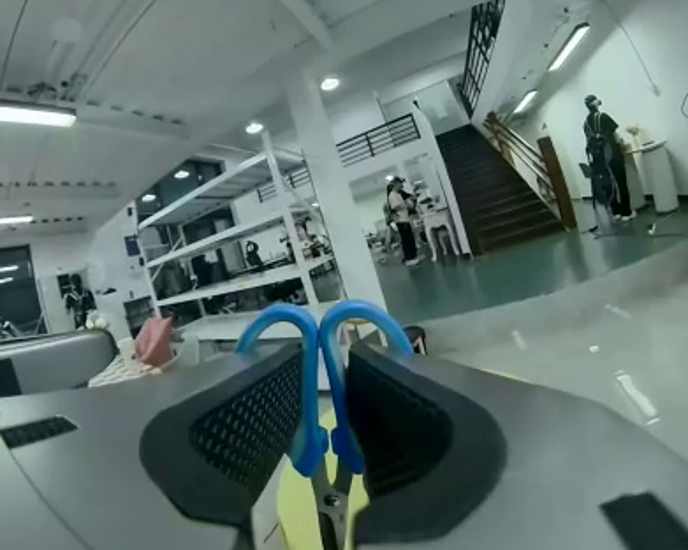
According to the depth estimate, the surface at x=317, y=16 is 1.4 metres from the camera.
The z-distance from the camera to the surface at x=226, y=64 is 1.7 metres.
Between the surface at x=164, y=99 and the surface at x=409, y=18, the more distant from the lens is the surface at x=164, y=99.
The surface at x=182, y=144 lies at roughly 2.5 metres from the camera.
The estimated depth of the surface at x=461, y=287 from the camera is 2.5 metres.
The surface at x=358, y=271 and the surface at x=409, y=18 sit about 2.1 metres from each other.
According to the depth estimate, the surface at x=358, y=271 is 2.2 metres from the camera.
